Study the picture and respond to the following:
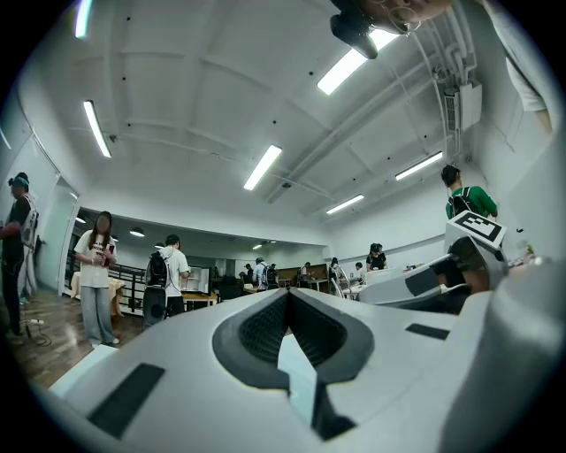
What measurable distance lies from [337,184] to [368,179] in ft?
3.039

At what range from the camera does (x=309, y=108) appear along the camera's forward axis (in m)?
1.871

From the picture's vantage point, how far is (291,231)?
447.7 centimetres

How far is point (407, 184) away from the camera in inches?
132.79

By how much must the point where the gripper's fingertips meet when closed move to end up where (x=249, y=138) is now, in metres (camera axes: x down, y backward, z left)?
(-1.801, -2.279, 0.732)

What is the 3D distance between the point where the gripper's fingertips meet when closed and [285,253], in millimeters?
6156

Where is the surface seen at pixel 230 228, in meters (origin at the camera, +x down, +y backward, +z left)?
(0.100, -3.271, 1.410)

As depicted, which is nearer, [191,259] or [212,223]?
[212,223]

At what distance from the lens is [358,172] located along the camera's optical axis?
3.371 meters

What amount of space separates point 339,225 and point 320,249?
1.280 meters

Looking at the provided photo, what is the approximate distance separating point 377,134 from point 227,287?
15.022 ft

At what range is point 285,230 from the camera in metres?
4.328

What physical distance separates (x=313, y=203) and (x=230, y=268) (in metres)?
4.606

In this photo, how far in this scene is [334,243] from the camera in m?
5.277

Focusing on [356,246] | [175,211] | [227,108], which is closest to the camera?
[227,108]

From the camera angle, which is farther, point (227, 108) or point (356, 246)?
point (356, 246)

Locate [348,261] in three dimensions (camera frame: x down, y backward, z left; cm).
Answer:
(140.6, -476.4, -238.2)

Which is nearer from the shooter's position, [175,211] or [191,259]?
[175,211]

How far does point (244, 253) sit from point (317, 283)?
3501mm

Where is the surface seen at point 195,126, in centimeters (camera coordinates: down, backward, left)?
(-189.0, -194.7, 174.8)

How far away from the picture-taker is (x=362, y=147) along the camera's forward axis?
8.458 ft

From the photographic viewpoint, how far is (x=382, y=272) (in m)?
1.674

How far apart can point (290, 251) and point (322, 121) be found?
200.06 inches

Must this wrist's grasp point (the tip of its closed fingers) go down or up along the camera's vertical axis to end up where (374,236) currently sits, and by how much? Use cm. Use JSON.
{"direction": "down", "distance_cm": 36.3}

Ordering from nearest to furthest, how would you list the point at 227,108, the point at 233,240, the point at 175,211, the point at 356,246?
the point at 227,108, the point at 175,211, the point at 356,246, the point at 233,240

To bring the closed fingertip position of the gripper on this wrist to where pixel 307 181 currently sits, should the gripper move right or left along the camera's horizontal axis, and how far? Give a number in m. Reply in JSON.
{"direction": "right", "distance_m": 0.603}

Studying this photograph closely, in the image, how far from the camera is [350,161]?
9.894 ft
